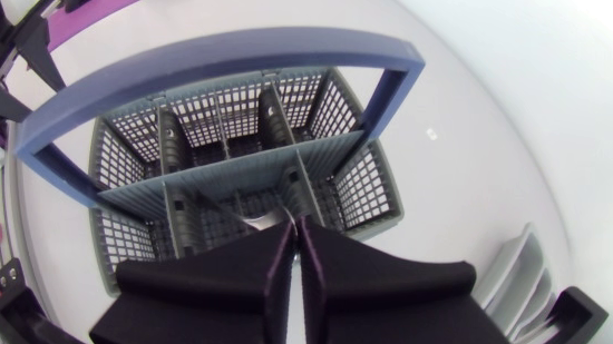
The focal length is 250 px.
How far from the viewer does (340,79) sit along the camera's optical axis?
0.211 meters

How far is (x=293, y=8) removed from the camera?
0.418 metres

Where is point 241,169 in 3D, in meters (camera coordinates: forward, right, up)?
(0.181, -0.048, 0.001)

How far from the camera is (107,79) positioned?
0.208ft

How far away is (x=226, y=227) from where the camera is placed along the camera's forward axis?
0.239 meters

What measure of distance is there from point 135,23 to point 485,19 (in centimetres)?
72.0

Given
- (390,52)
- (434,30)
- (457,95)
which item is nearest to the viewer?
(390,52)

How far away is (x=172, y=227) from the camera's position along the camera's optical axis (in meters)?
0.148

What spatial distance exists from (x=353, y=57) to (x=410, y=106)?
32.5cm

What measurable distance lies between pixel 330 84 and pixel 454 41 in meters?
0.464

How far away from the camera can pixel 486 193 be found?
13.56 inches

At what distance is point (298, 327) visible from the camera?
0.769 feet

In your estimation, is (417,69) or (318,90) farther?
(318,90)

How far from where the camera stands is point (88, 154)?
0.250m

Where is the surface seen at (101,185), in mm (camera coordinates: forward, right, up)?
(144, -152, -12)

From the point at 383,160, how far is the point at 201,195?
15.1cm

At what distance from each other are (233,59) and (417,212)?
0.303 metres

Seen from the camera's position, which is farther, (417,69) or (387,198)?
(387,198)

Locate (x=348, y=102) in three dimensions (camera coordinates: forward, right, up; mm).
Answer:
(209, 36, 59)

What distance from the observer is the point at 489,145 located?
386mm

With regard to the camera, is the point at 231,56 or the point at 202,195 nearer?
the point at 231,56

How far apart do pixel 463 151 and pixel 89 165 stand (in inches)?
18.88

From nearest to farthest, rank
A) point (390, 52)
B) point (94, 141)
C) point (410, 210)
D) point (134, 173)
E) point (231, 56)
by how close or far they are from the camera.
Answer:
1. point (231, 56)
2. point (390, 52)
3. point (94, 141)
4. point (134, 173)
5. point (410, 210)
